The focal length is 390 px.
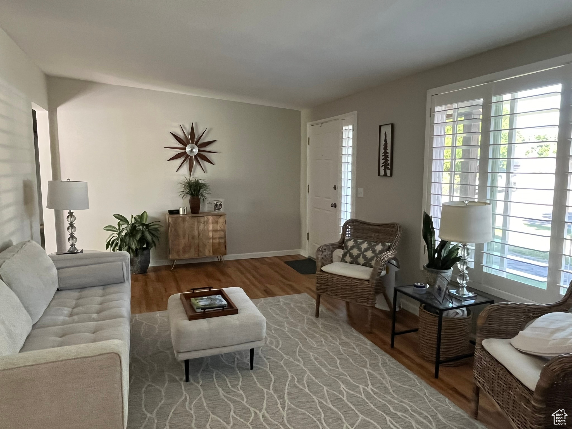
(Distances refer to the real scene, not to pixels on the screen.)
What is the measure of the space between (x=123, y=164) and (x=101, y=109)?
75 cm

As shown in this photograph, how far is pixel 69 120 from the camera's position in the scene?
16.4ft

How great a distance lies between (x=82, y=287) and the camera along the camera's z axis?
3.18m

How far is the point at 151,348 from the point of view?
3070 millimetres

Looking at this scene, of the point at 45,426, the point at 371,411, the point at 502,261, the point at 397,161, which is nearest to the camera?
the point at 45,426

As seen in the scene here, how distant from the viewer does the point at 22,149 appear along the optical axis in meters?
3.59

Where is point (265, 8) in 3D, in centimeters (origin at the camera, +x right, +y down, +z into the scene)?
(-13, -132, 251)

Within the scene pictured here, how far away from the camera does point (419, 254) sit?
12.1 feet

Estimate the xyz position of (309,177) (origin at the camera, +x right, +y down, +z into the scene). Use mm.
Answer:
(358, -561, 5961)

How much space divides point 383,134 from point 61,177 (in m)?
4.01

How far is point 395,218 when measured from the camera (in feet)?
13.1

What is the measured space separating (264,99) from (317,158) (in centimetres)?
112

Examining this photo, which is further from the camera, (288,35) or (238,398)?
(288,35)

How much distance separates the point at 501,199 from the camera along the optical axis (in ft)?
9.32

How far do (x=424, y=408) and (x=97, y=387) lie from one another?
179cm

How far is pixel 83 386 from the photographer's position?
1624 millimetres

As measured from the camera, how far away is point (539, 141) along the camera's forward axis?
8.38 ft

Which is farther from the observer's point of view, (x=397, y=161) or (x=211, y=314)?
(x=397, y=161)

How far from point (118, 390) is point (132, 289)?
3.09 metres

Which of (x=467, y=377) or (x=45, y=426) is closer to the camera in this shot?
(x=45, y=426)

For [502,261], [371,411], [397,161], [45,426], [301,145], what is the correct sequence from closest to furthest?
1. [45,426]
2. [371,411]
3. [502,261]
4. [397,161]
5. [301,145]

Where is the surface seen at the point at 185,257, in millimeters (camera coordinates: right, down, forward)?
(-1372, 584, 5355)

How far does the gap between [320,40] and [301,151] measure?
324 centimetres
